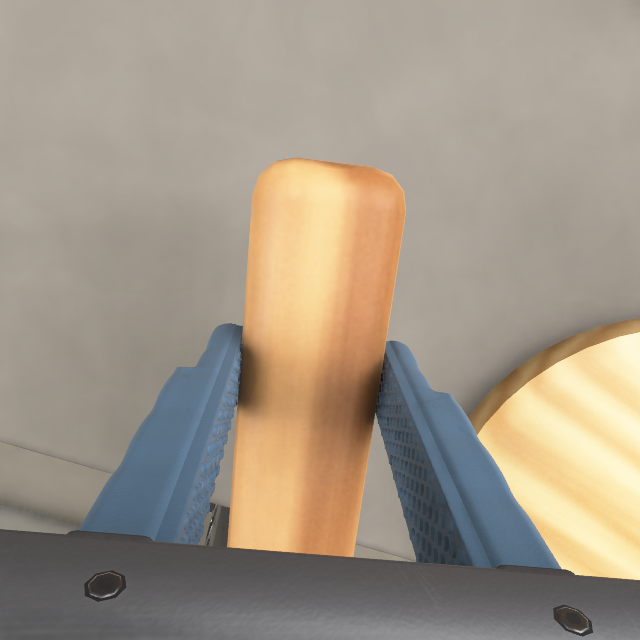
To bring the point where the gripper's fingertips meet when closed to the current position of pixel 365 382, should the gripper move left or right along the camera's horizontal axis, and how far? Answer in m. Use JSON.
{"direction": "right", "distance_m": 0.019}

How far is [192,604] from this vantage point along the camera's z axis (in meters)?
0.065

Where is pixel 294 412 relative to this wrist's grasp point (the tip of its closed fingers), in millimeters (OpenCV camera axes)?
(-5, 15, -24)

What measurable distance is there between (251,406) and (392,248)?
71 millimetres

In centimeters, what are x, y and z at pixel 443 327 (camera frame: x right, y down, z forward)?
(8.0, 0.5, 35.5)

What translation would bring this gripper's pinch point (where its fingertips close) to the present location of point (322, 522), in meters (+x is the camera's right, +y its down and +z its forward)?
(0.005, 0.057, -0.010)

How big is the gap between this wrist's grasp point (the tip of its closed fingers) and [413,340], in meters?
0.162

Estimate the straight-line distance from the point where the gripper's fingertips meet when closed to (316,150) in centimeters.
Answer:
16.1

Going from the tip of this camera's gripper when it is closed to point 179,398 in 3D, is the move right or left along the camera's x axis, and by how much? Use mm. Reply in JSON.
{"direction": "left", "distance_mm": 32}

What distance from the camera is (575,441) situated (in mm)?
351

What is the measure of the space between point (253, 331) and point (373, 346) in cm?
4.0

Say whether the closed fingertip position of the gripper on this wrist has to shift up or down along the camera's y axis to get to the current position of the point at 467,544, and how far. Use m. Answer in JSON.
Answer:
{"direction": "down", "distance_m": 0.024}

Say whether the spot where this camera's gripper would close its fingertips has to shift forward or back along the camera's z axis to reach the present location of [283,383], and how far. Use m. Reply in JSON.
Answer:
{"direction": "back", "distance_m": 0.027}

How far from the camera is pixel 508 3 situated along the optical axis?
0.301m

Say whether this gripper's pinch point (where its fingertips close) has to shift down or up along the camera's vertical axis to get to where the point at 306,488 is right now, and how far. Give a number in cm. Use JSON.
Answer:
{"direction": "down", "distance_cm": 4.3}

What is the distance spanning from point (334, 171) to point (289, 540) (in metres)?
0.131

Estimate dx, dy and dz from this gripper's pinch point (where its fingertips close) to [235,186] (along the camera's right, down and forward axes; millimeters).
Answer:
(-46, -95, 117)

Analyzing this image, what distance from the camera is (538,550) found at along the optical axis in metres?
0.098

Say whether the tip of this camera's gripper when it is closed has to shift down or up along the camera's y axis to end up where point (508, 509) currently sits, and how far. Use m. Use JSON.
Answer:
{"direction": "down", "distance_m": 0.022}

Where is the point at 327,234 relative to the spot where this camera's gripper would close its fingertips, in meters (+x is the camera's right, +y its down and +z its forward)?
(0.006, -0.042, -0.041)
